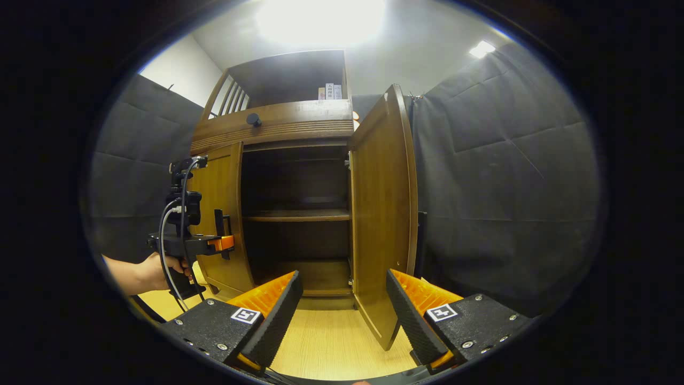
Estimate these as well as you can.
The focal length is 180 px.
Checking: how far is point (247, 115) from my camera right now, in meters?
0.439 meters.
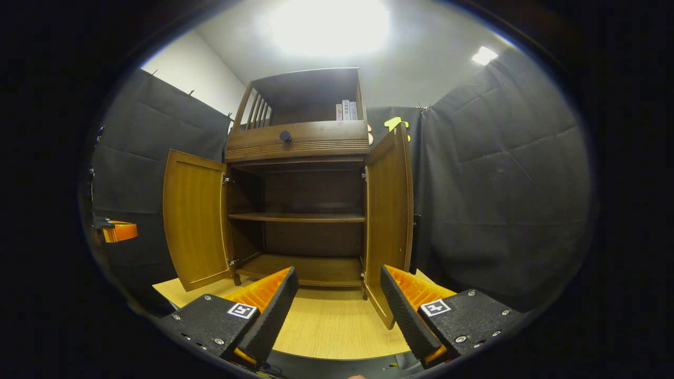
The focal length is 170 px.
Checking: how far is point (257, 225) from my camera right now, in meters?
0.875 meters.
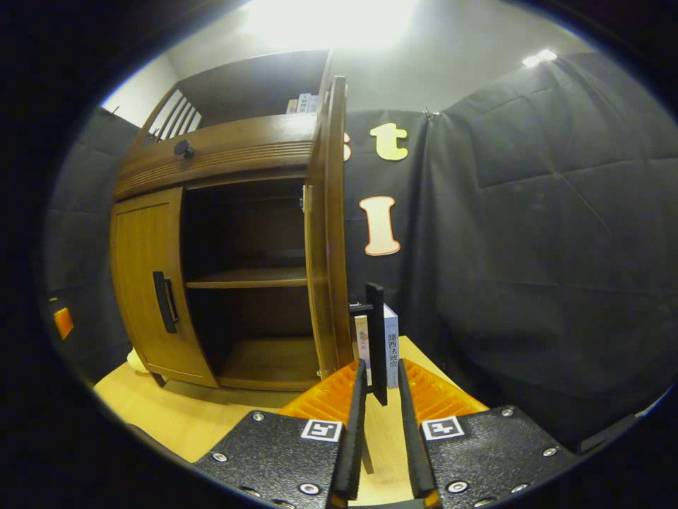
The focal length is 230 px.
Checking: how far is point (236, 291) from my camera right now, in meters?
0.801 meters.
